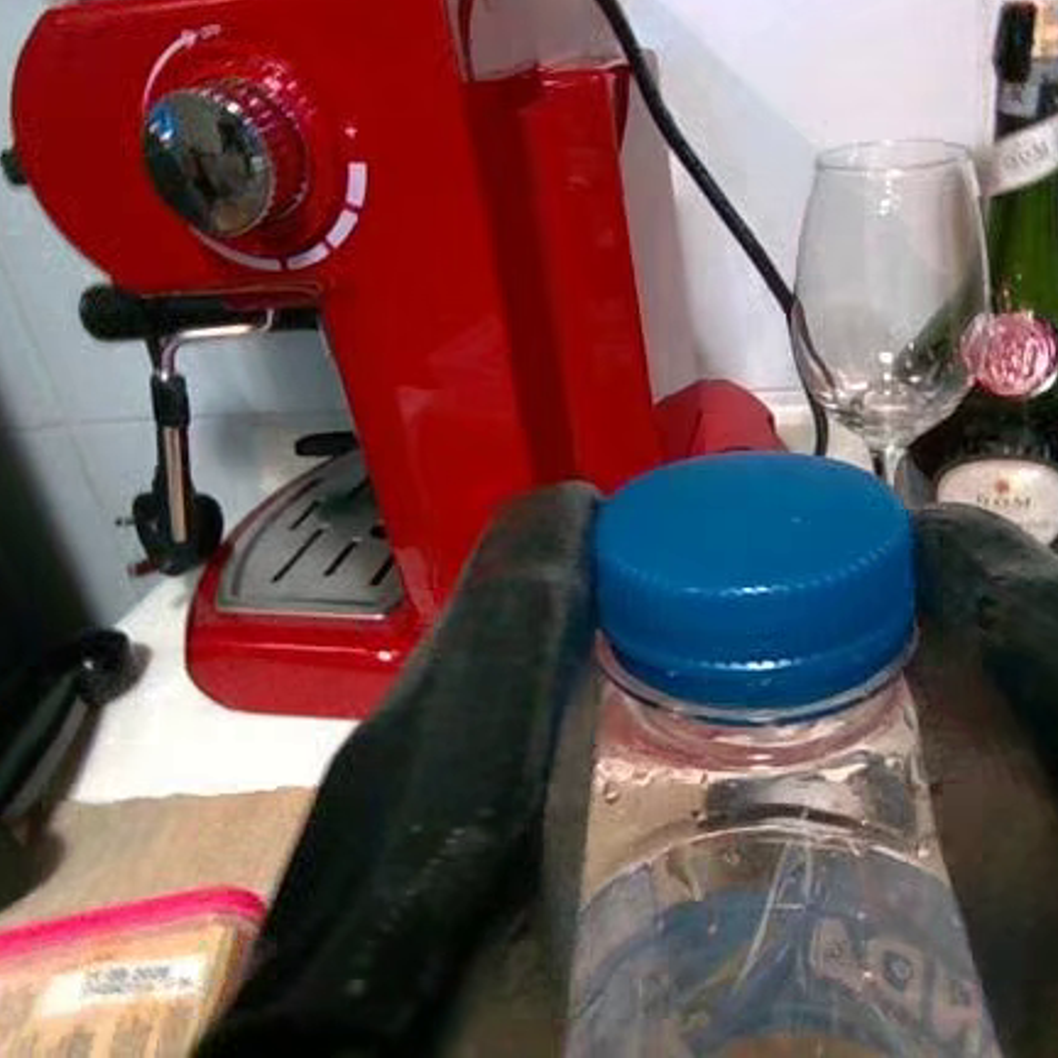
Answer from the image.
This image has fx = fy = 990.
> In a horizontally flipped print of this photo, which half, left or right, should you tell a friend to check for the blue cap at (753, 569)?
Left.
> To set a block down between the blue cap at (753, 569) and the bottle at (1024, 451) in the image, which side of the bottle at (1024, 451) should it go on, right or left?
Left.
